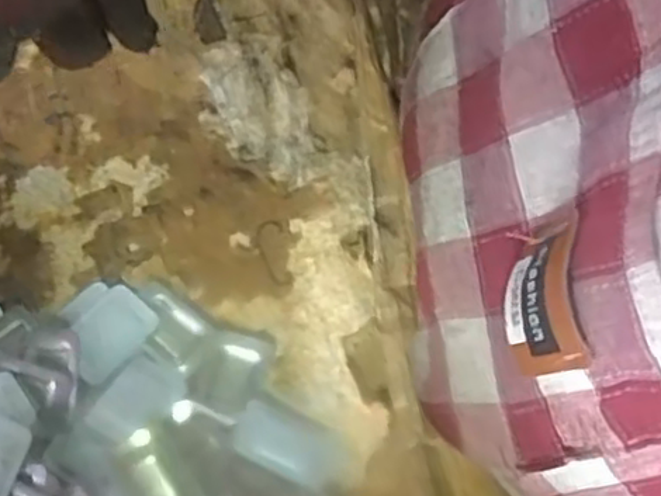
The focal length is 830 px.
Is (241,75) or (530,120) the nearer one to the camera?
(530,120)

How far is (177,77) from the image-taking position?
1.291 ft

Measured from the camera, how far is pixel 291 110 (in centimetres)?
39.7

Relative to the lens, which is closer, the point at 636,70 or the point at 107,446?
the point at 636,70

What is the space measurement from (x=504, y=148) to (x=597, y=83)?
0.121ft

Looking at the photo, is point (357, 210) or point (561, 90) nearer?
point (561, 90)

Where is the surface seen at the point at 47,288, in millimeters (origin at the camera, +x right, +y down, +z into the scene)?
(-122, 18, 345)

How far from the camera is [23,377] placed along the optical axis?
322 millimetres

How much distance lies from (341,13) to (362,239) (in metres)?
0.117

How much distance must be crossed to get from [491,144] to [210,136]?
15.0cm

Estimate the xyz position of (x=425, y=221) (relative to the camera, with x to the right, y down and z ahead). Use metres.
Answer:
(0.033, -0.010, 0.312)

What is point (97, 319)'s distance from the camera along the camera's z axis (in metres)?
0.337

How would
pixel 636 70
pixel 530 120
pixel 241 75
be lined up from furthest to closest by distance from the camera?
pixel 241 75 → pixel 530 120 → pixel 636 70

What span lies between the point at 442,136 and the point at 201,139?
0.127 metres

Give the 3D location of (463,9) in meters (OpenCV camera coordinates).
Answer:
(0.046, -0.085, 0.306)

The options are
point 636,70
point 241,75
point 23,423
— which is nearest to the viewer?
point 636,70

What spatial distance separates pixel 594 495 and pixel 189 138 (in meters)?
0.225

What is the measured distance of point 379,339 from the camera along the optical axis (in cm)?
35.5

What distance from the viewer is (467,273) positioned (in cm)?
29.4

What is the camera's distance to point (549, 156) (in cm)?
26.6

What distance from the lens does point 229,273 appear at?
36.2 cm

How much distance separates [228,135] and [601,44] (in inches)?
7.31

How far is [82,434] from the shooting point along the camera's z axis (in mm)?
315
